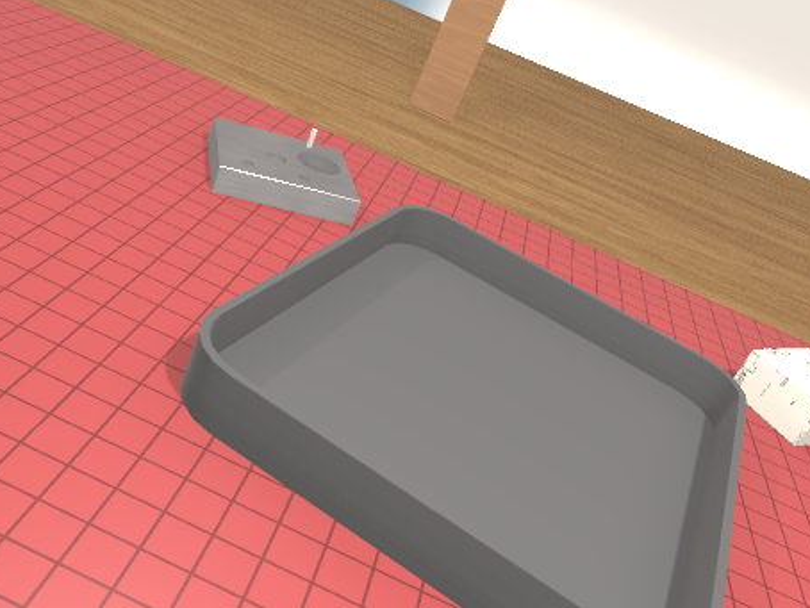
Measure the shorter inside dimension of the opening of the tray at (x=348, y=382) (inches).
10.2

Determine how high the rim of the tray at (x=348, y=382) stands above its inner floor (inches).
1.2

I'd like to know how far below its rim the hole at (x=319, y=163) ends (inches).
0.4

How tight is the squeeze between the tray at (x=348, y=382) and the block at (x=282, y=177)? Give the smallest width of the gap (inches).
1.2

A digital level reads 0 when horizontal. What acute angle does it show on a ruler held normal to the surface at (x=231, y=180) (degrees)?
0

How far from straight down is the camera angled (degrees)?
63

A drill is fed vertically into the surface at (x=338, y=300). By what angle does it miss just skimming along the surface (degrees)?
90

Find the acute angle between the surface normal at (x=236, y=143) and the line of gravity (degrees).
0

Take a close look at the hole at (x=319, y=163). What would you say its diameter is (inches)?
1.5

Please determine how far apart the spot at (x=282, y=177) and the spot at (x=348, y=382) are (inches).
8.6

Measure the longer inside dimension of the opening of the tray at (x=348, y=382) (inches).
11.7

